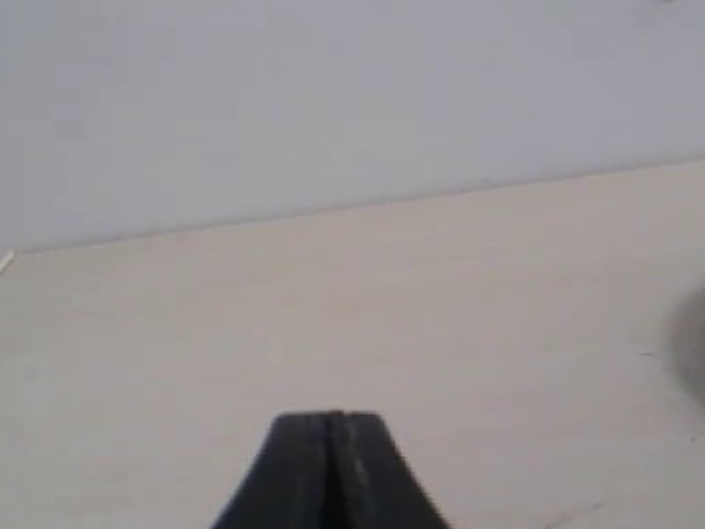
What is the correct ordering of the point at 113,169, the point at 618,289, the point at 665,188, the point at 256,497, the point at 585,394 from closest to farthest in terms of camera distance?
1. the point at 256,497
2. the point at 585,394
3. the point at 618,289
4. the point at 665,188
5. the point at 113,169

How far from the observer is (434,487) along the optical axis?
0.427m

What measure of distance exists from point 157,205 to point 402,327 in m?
0.261

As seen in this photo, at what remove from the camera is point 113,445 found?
49.7 cm

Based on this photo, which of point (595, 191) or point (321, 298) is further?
point (595, 191)

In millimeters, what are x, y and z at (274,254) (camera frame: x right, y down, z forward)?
(-56, -7, 666)

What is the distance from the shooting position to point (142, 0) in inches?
25.20

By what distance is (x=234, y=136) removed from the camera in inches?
27.12

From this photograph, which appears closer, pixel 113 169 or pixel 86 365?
pixel 86 365

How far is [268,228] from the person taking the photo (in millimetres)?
708

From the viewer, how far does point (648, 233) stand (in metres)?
0.599

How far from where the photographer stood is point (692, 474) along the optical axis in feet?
1.338

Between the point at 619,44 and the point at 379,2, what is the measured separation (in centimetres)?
16.7

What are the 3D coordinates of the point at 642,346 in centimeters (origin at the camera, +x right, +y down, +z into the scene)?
(15.0, 4.2, 49.4)

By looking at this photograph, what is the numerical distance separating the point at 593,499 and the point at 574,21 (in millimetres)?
355

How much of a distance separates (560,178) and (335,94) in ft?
0.580

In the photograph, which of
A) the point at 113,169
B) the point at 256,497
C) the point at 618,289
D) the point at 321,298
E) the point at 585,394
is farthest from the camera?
the point at 113,169

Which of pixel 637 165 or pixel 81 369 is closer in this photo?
pixel 81 369

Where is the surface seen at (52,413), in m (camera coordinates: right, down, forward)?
(-0.170, 0.084, 0.535)

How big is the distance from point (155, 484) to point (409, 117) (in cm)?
33.1

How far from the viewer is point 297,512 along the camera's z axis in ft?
0.296

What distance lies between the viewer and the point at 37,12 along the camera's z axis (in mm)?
647

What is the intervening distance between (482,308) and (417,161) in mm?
176
